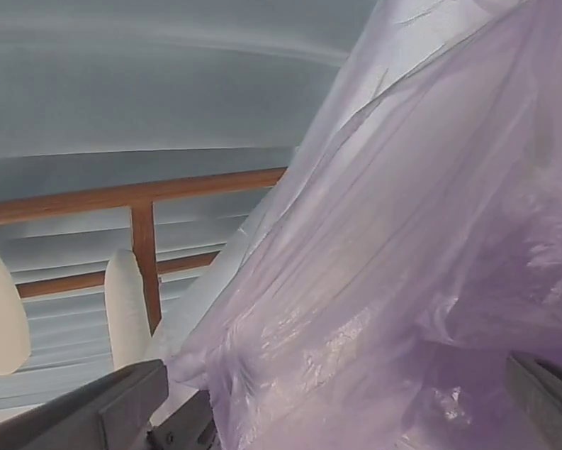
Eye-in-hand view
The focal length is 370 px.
**Question:** Could you estimate how far the point at <121, 20> is from the camera?
**Answer:** Maybe 30.5cm.

**Question:** I want to know how far the point at <359, 19> is from the camera.
**Answer:** Somewhere near 41.2cm.

**Question:** is the point at <176, 133> closer than 30cm to the camera
**Answer:** no

**Question:** Compute the depth of the point at <127, 117> in camera coordinates.
**Answer:** About 44.6cm from the camera.

**Question:** Looking at this photo, what's the depth of the point at <52, 269>?
**Answer:** Depth: 66.6cm.

**Question:** Where along the depth axis is the point at <158, 126>, counting from the camera?
**Answer:** 47.0cm, roughly.

